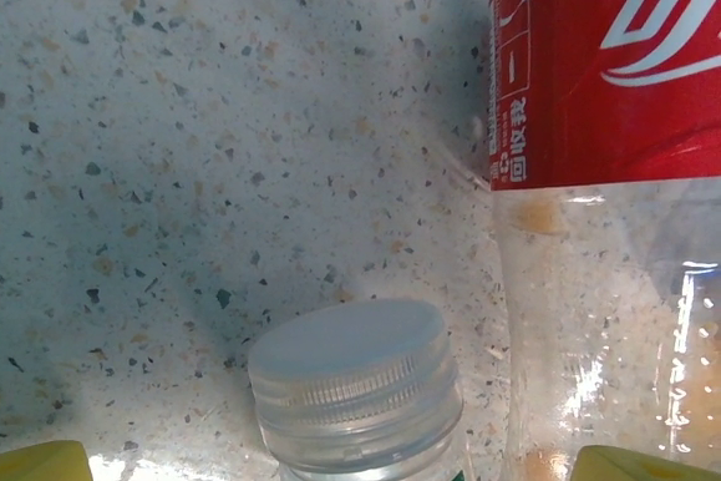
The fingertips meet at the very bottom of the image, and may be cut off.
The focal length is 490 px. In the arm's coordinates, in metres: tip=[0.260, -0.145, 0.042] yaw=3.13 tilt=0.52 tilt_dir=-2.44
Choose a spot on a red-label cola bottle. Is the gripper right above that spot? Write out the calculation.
Red-label cola bottle: pixel (605, 107)
Going straight down, the gripper lands at: (329, 469)
Gap right in the picture ≈ 0.049 m
Gap up in the picture ≈ 0.068 m
Picture right, in the arm's axes = (cos(yaw), sin(yaw)) = (cos(3.13), sin(3.13)) = (-1.000, 0.012)
Picture up, in the arm's axes = (-sin(yaw), cos(yaw)) = (-0.012, -1.000)
Move = gap right × picture right + gap up × picture up = 0.049 × (-1.000, 0.012) + 0.068 × (-0.012, -1.000) = (-0.050, -0.067) m
Goal = tip + move = (0.260, -0.145) + (-0.050, -0.067) = (0.210, -0.212) m
Distance to move = √((-0.050)² + (-0.067)²) = 0.084 m
Lined up (within 0.02 m)? 0.084 ≥ 0.02, so no
